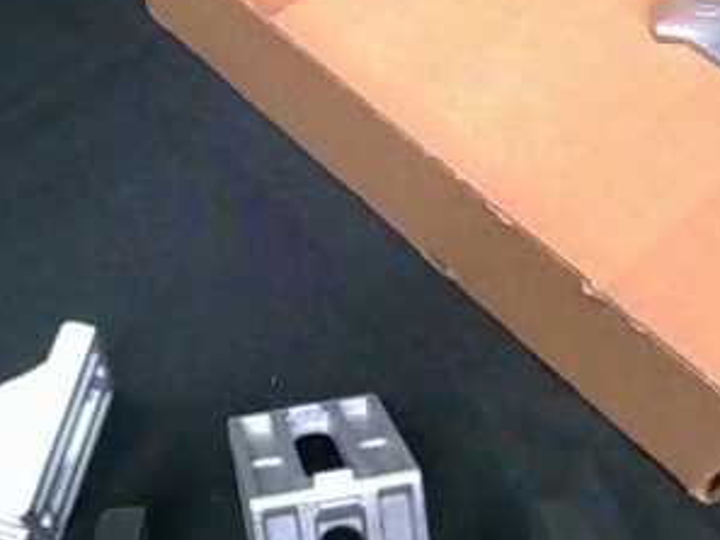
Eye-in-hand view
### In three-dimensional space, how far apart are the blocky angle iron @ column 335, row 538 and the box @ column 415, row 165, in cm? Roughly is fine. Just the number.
8

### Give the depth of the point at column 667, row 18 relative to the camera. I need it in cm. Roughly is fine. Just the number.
28

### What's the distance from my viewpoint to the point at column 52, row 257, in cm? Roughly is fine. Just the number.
23

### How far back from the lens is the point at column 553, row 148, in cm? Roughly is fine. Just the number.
26

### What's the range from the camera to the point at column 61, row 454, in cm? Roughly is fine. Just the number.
18

